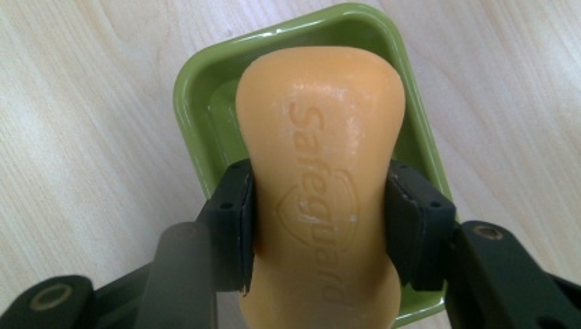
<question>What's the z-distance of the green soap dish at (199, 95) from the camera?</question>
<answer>11.9 cm</answer>
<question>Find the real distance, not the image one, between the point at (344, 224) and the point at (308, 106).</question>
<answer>3.2 cm</answer>
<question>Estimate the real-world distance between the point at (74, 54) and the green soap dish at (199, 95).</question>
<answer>7.8 cm</answer>
